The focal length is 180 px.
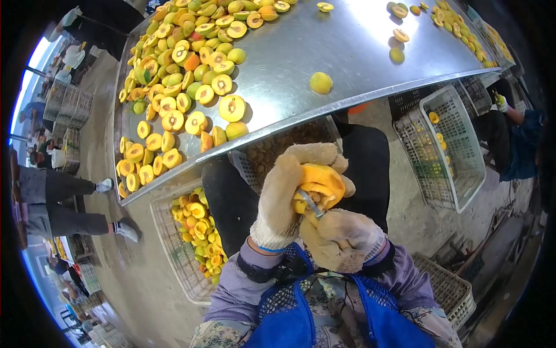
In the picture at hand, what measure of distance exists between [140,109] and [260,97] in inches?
19.38

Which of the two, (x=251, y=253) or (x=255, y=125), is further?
(x=255, y=125)

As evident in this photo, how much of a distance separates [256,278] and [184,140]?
0.435m

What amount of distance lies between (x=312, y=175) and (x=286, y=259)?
0.166 meters

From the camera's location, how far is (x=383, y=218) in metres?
0.380

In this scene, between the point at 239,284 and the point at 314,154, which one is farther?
the point at 239,284

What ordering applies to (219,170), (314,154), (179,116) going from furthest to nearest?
(179,116)
(219,170)
(314,154)

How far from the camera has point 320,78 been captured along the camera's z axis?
16.07 inches

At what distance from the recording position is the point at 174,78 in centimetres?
45.3

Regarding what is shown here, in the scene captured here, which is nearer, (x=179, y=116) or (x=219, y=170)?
(x=219, y=170)

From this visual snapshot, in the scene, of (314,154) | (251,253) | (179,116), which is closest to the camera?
(314,154)

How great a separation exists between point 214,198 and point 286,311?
0.298 m

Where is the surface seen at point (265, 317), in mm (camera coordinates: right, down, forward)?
(-19, 192, 167)

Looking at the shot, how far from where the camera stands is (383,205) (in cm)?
37.7

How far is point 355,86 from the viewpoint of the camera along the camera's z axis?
0.428 meters

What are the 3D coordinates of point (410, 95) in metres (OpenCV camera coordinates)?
(0.707, -0.389, 0.722)

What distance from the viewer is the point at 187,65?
443mm

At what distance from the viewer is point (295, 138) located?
73.0 centimetres

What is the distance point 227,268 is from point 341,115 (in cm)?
74.4

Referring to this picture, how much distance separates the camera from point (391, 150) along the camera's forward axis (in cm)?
75.1

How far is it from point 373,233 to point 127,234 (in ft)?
4.803

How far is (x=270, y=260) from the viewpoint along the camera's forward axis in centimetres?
22.8

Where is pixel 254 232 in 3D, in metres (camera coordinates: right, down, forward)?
(-0.033, 0.083, 0.215)
